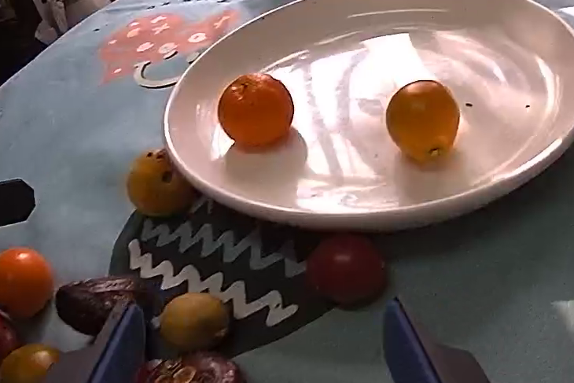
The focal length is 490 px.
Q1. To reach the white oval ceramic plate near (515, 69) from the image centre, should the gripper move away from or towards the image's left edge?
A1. away from

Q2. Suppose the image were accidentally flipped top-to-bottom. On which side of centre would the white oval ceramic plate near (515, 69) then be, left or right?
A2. right

